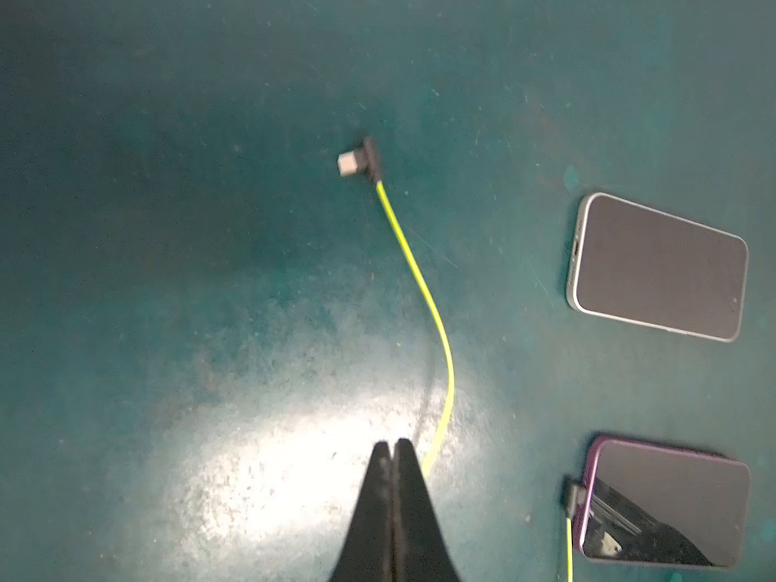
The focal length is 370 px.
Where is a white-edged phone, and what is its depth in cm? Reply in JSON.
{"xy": [657, 271], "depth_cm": 25.3}
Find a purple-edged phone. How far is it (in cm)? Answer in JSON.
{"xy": [661, 511], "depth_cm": 25.6}
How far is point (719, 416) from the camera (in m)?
0.28
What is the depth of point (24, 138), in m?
0.15
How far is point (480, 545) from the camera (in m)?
0.22
